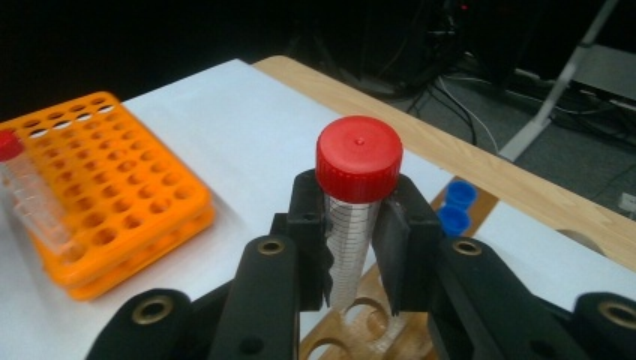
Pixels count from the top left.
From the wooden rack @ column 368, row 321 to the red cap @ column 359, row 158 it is 127 millimeters.
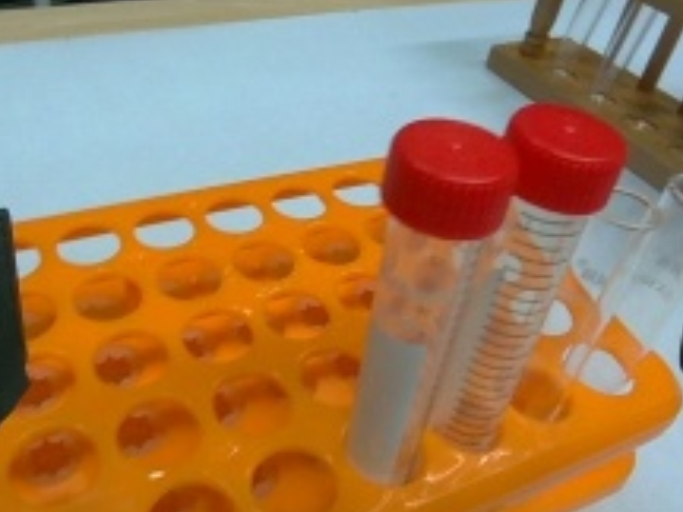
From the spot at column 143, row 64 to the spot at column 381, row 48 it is 152 millimeters.
